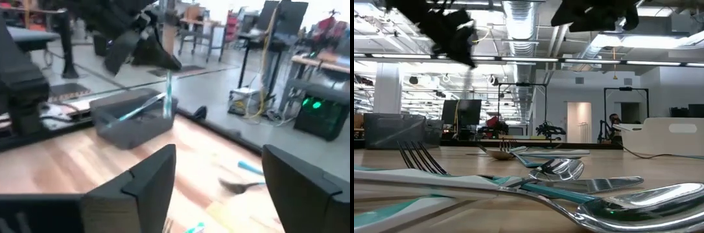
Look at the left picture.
Seen from the wrist camera, the dark bin located at column 132, row 123 is offset from the fingertips by 16.3 cm left.
From where the picture was taken, the dark bin located at column 132, row 123 is about 46.4 cm away.
